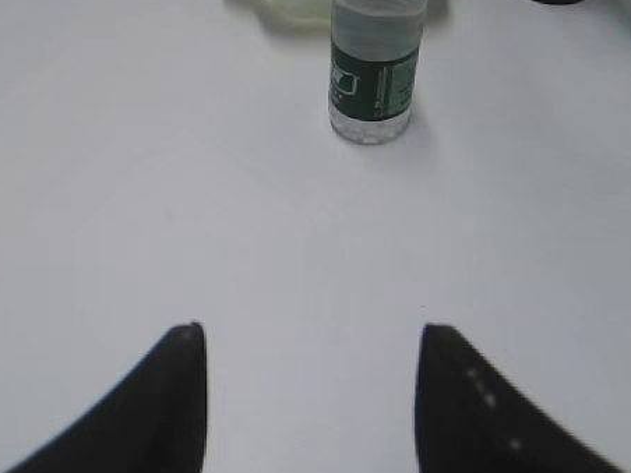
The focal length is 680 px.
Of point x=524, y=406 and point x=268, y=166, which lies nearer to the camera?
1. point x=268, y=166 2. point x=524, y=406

2

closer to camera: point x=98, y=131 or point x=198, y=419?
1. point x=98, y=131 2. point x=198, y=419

2

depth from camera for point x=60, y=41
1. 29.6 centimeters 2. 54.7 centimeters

2

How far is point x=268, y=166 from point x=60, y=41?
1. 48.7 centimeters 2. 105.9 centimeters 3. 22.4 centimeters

3

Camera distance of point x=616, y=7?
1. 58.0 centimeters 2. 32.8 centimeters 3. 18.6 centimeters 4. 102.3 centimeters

1

